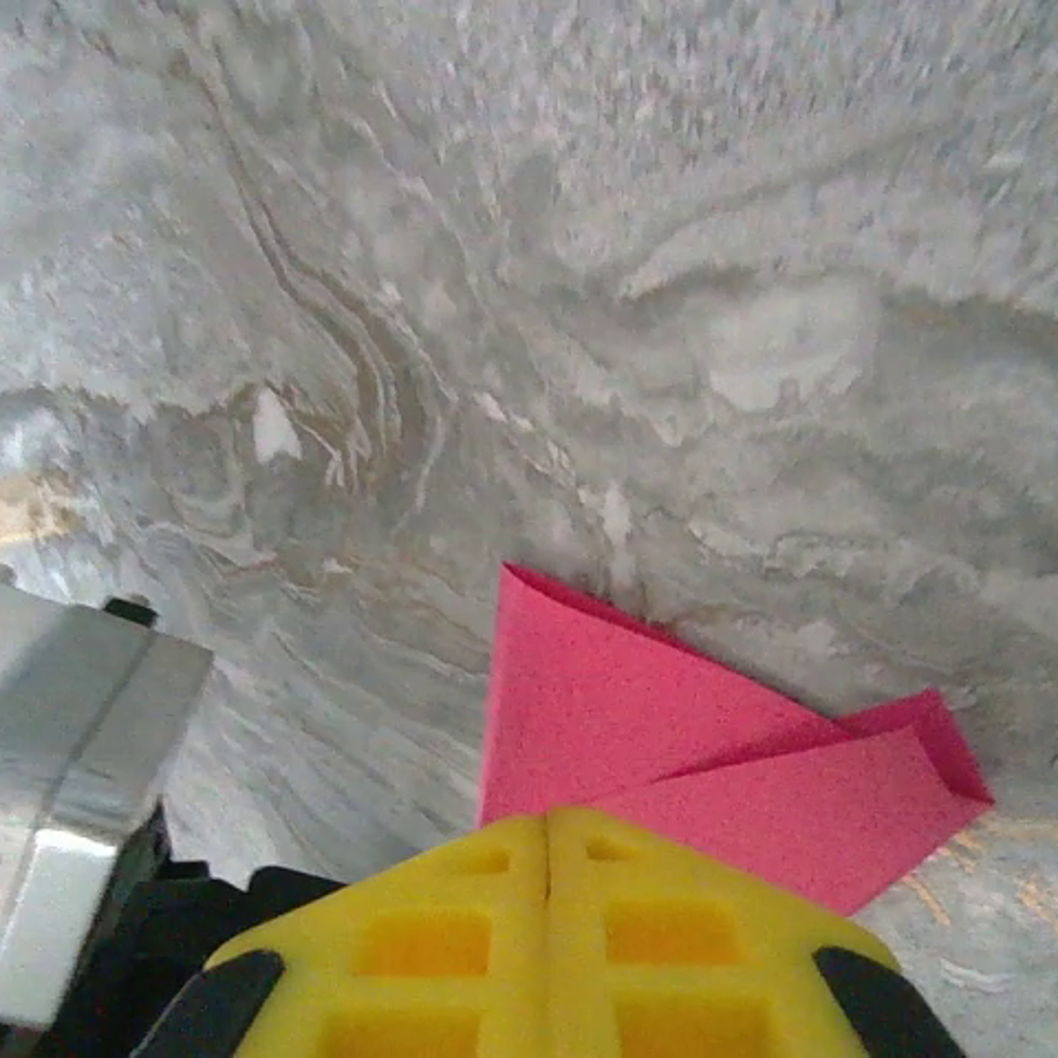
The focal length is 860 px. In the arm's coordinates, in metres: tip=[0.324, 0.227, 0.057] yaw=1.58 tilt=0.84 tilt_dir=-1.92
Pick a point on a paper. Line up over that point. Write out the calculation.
Paper: at (611, 717)
Going straight down, the gripper lands at: (754, 743)
Error right in the image ≈ -0.026 m
Error up in the image ≈ -0.004 m
Image right, in the arm's axes = (cos(yaw), sin(yaw)) = (cos(1.58), sin(1.58)) = (-0.009, 1.000)
Image up, in the arm's axes = (-sin(yaw), cos(yaw)) = (-1.000, -0.009)
Move = error right × image right + error up × image up = -0.026 × (-0.009, 1.000) + (-0.004) × (-1.000, -0.009) = (0.004, -0.026) m
Target = tip + move = (0.324, 0.227) + (0.004, -0.026) = (0.328, 0.201) m
Distance to move = √(0.004² + (-0.026)²) = 0.026 m
Lined up before moving (within 0.02 m)? 0.026 ≥ 0.02, so no
